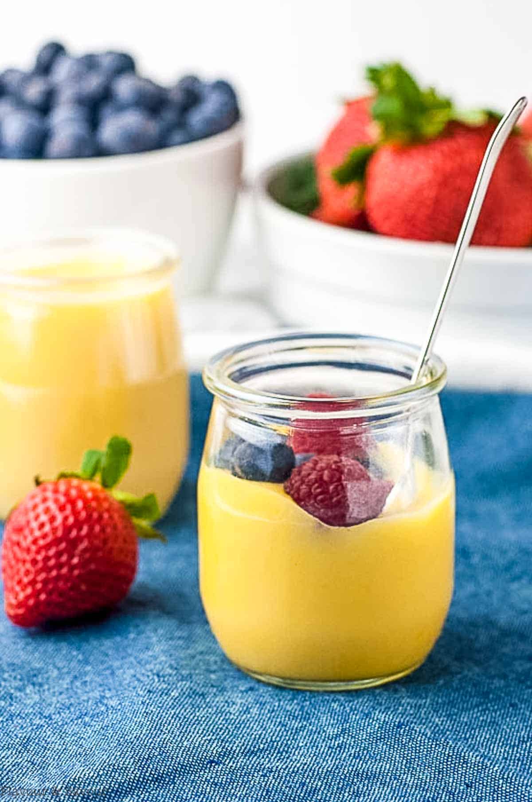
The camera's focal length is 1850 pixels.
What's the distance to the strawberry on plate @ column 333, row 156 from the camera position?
~70.1 cm

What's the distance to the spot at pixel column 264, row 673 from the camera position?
~48.2 cm

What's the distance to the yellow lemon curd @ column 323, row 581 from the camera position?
~46.4 cm

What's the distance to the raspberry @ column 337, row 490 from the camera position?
~45.6 cm

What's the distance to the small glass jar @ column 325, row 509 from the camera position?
~45.8 cm

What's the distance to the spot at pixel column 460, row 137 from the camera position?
~64.9 cm

